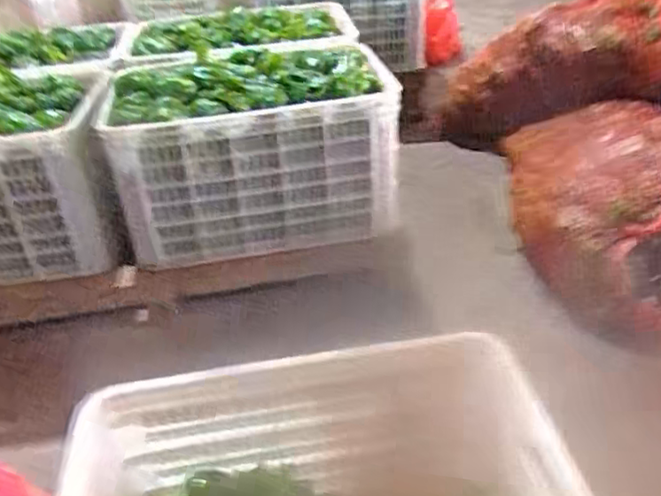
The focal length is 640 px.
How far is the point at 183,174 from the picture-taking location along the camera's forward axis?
1078 millimetres

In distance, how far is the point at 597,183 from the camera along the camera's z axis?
1.259m

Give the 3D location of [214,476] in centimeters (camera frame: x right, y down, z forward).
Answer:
(-16.0, 31.6, 88.0)

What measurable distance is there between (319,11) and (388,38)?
24.7 centimetres

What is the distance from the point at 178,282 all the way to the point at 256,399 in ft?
1.443

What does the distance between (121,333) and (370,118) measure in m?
0.618

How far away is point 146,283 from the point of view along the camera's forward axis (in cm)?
116.6

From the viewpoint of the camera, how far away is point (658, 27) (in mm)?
1398

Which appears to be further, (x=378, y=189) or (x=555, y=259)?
(x=555, y=259)

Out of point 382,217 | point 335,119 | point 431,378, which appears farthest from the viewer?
point 382,217

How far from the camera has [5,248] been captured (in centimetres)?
112.8

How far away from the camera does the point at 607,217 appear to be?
3.953 feet

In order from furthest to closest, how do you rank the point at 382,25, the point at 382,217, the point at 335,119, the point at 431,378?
the point at 382,25 → the point at 382,217 → the point at 335,119 → the point at 431,378

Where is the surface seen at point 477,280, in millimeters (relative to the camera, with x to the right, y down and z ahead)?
(341, 75, 1482)

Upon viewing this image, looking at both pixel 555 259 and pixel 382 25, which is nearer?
pixel 555 259

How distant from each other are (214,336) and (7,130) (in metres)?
0.509

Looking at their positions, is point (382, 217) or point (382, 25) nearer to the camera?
point (382, 217)

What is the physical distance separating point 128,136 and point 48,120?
5.92 inches

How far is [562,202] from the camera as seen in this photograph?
125.6 cm

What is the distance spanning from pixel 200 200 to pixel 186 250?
0.107 meters

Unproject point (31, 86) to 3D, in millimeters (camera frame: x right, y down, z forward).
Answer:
(-558, -302, 1189)

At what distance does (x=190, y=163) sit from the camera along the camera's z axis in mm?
1074

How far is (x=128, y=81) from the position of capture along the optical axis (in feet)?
3.745
